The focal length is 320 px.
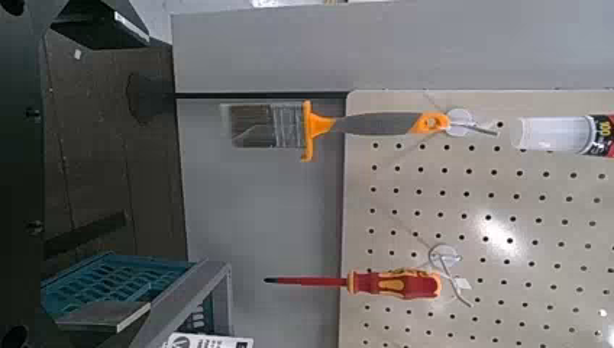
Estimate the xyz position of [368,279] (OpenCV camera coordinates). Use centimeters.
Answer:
(6.7, 11.4, 35.3)

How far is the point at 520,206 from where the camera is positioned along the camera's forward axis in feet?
1.264

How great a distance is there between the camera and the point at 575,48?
0.368 metres

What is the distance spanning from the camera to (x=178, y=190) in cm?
49.2

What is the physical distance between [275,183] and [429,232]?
223 millimetres

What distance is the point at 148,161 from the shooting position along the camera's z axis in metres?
0.422

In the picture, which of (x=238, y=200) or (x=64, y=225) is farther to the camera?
(x=238, y=200)

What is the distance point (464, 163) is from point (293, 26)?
28.3 centimetres

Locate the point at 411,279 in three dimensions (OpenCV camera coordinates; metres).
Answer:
(0.110, 0.109, 0.336)

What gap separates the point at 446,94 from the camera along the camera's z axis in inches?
14.87

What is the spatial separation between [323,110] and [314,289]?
0.273 metres

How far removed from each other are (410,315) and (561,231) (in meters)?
0.218

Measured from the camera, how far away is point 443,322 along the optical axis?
43.3cm

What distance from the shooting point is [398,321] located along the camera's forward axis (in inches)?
17.52

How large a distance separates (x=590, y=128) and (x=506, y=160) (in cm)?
11.0

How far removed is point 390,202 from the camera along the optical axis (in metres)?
0.414

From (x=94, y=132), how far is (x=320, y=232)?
0.311 m

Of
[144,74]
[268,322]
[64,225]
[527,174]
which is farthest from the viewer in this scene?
[268,322]

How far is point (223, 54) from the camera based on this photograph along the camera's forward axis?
1.457ft

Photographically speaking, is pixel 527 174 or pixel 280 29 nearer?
pixel 527 174

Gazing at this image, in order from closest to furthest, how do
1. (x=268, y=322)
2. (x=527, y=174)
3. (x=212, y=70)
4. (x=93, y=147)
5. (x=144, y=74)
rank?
(x=93, y=147) → (x=527, y=174) → (x=144, y=74) → (x=212, y=70) → (x=268, y=322)

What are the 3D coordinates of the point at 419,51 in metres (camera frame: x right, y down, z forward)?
(0.140, -0.161, 0.398)
